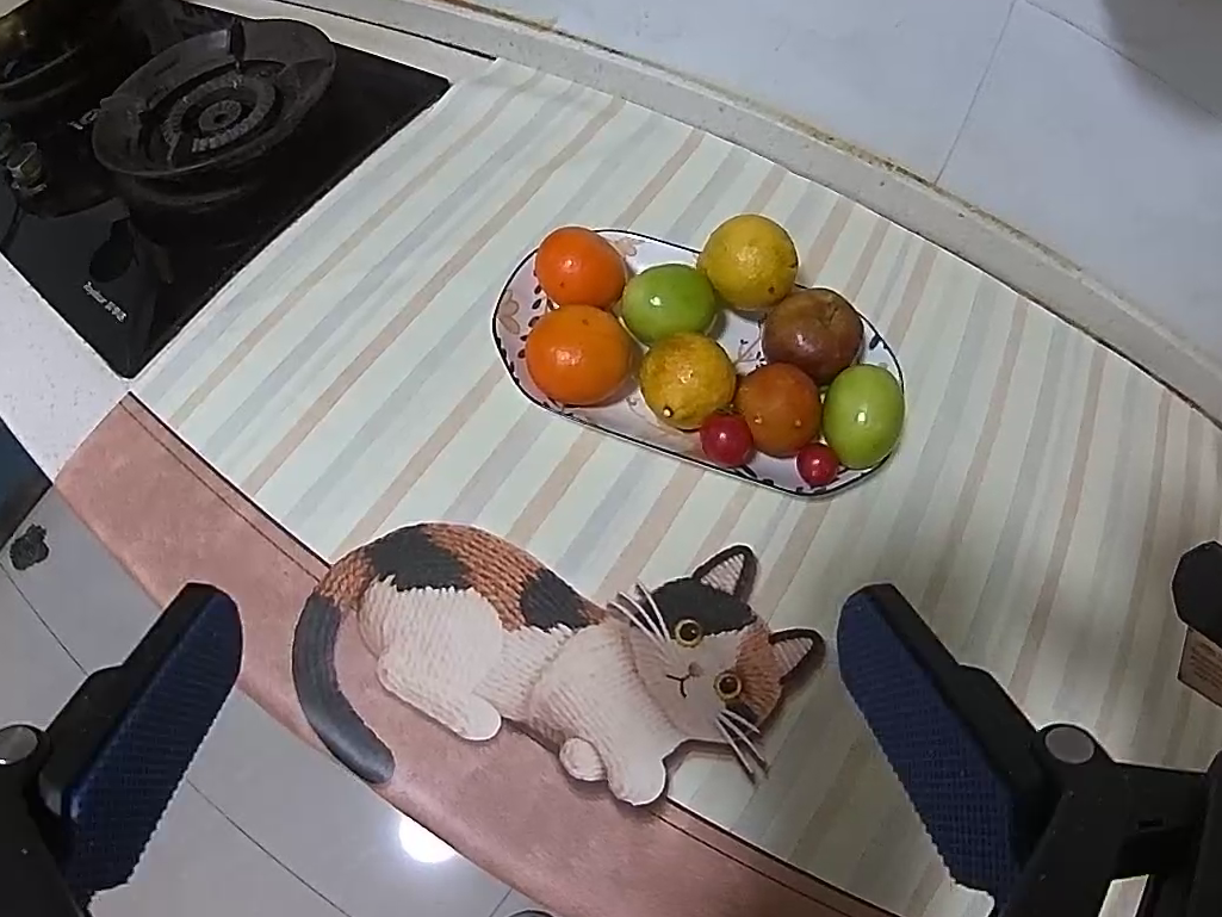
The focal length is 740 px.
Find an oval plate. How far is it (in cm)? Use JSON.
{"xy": [626, 417], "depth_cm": 45.4}
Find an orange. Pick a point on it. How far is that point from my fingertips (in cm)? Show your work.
Where the fingertips would meet: at (534, 565), depth ≈ 13.1 cm
Orange: at (574, 347), depth ≈ 42.8 cm
Forward = object depth - fingertip depth = 42.8 - 13.1 = 29.7 cm
Right of the fingertips ≈ 2.2 cm
Down from the fingertips ≈ -5.0 cm
Total distance = sqrt(forward^2 + right^2 + down^2) = sqrt(29.7^2 + 2.2^2 + (-5.0)^2) = 30.2 cm
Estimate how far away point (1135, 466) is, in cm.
42.8
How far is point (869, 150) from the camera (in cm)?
53.7
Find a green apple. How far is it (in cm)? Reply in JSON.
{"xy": [864, 396], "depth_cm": 39.6}
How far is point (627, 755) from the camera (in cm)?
35.6
